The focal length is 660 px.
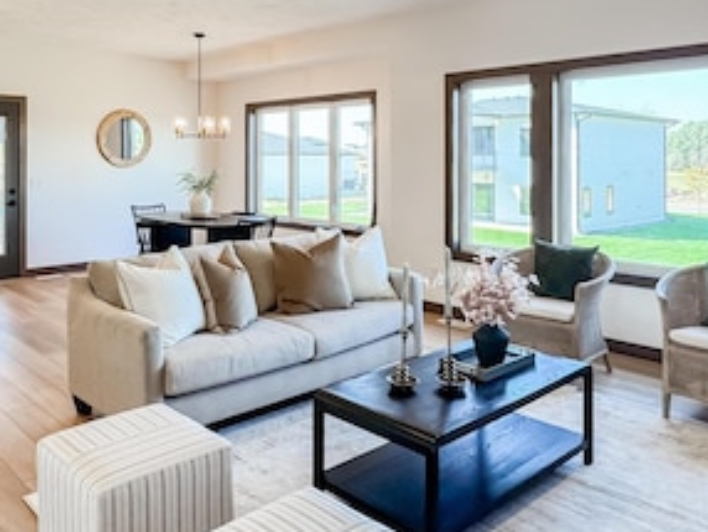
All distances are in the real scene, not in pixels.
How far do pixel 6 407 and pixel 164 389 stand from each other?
50.3 inches

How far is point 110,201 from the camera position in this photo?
319 inches

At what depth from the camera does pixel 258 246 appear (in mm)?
4258

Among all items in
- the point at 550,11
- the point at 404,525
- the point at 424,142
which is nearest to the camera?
the point at 404,525

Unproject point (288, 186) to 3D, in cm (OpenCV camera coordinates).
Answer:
(-85, -104, 816)

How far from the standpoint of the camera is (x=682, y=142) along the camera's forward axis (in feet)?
15.9

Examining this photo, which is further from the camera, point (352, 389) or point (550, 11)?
point (550, 11)

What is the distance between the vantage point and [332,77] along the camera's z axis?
277 inches

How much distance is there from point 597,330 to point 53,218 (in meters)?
6.02

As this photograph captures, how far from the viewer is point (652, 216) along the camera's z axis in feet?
16.7

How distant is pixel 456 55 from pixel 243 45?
2961 millimetres

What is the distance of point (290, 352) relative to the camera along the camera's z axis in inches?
145

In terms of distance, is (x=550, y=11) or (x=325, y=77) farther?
(x=325, y=77)

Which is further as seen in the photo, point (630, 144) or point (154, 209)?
point (154, 209)

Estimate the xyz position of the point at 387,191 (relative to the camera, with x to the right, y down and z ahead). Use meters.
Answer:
(0.30, -0.78, 6.55)

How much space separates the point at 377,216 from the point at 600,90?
2478mm

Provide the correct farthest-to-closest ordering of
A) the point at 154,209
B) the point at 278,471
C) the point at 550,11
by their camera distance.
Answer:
1. the point at 154,209
2. the point at 550,11
3. the point at 278,471

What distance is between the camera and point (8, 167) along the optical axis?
7160mm

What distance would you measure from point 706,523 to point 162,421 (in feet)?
7.08

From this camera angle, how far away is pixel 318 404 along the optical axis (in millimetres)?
2852

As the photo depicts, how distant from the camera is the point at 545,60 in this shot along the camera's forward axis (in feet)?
17.0

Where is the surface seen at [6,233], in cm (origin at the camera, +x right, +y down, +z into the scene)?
(-397, -39, 722)

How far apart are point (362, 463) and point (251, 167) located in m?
6.09
